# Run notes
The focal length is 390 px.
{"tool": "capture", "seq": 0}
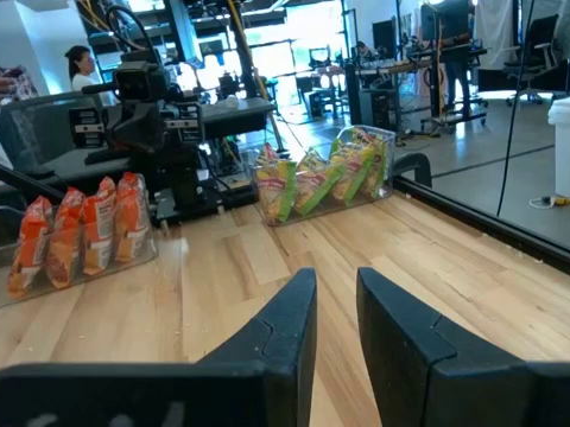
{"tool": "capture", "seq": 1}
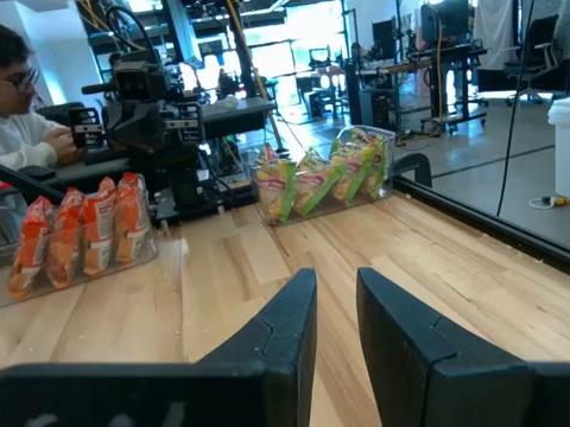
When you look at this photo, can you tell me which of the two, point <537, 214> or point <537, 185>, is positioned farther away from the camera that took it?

point <537, 185>

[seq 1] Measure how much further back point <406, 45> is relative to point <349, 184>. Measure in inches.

141 inches

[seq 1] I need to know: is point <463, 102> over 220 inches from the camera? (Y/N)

N

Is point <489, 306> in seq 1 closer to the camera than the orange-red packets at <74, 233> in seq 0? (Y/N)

Y

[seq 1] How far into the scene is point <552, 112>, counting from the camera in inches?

96 inches

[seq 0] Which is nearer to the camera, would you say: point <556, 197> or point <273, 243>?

point <273, 243>

